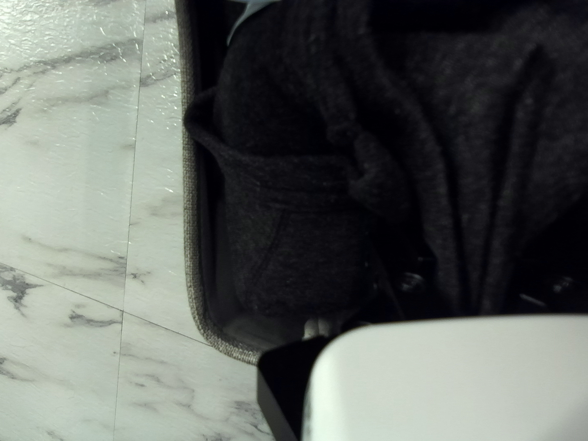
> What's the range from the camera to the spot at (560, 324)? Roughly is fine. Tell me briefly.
I'd estimate 8 cm.
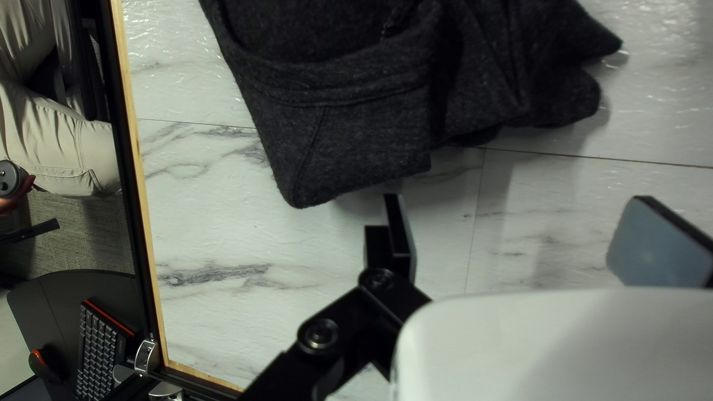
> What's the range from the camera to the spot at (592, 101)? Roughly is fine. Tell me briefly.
I'd estimate 22 cm.
